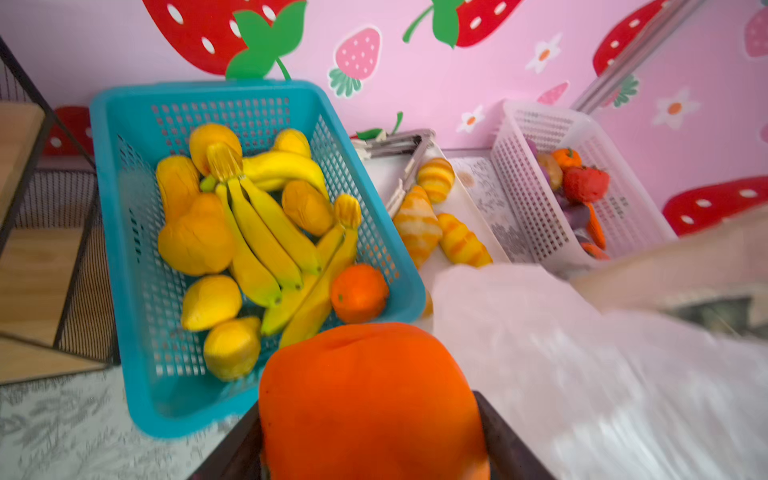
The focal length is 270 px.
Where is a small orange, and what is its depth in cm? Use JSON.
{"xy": [359, 293], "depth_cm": 29.7}
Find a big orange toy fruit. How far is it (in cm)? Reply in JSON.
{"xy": [365, 375], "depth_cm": 8.3}
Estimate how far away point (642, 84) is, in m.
0.53
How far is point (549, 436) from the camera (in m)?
0.15
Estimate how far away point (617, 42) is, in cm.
50.4
